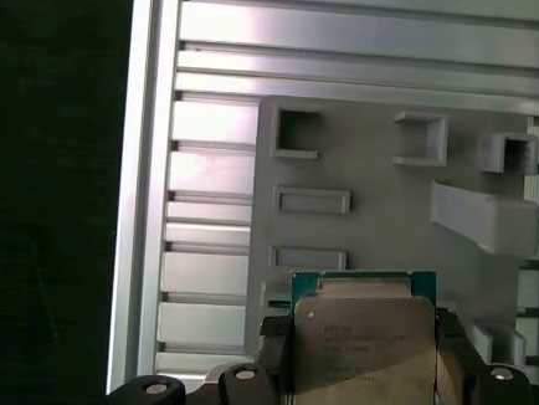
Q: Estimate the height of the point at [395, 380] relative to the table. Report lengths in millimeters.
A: Around 250 millimetres
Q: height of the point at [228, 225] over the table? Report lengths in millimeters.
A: Around 0 millimetres
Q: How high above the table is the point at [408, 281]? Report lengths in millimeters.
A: Around 233 millimetres
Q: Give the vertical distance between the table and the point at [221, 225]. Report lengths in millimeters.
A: Around 0 millimetres
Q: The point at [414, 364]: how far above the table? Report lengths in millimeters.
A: Around 251 millimetres
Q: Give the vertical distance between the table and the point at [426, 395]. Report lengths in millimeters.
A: Around 251 millimetres
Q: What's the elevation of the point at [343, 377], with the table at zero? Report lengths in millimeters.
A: Around 249 millimetres
